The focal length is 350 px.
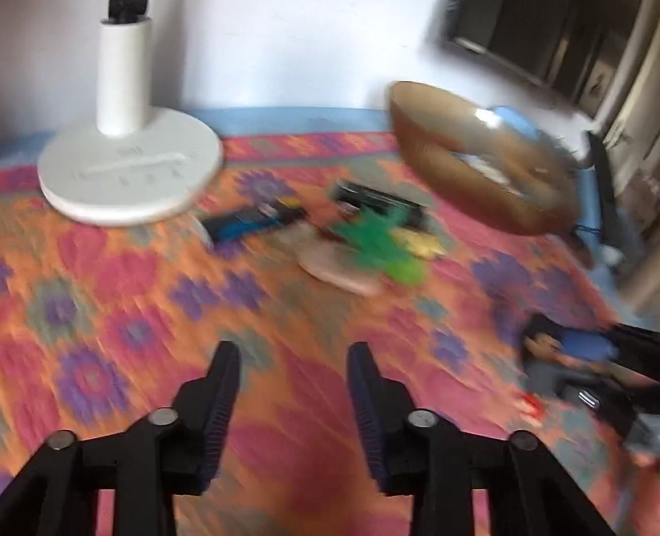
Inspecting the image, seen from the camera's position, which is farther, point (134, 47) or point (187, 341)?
point (134, 47)

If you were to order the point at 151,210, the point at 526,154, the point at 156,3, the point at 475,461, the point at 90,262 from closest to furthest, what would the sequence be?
the point at 475,461 → the point at 90,262 → the point at 151,210 → the point at 156,3 → the point at 526,154

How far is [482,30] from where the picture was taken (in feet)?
1.161

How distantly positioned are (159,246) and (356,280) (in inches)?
5.02

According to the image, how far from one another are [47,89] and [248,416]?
34.9cm

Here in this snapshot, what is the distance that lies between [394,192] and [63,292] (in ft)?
0.945

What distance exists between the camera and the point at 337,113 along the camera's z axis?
42.6 centimetres

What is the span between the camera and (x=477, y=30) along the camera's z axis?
1.148 ft

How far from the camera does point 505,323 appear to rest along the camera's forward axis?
0.838ft

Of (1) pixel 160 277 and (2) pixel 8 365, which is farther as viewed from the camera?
(1) pixel 160 277

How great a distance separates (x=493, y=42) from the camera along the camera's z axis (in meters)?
0.379

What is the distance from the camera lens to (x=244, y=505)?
0.124m

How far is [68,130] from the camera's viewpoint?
22.5 centimetres

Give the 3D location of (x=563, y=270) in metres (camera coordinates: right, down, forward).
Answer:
(0.276, 0.005, 0.348)

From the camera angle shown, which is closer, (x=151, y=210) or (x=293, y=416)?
(x=293, y=416)

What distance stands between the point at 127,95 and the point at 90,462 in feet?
0.875

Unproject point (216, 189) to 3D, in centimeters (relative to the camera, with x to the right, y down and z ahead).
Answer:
(-8.6, -6.0, 25.5)

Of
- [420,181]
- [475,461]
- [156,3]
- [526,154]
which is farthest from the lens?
[526,154]

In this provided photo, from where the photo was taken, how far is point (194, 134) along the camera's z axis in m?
0.272

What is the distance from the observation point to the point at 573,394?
0.130 meters

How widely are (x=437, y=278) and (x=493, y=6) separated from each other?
37.7 centimetres

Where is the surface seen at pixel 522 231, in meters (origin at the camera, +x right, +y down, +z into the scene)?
(0.189, -0.034, 0.305)

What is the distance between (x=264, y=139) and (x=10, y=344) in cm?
27.7
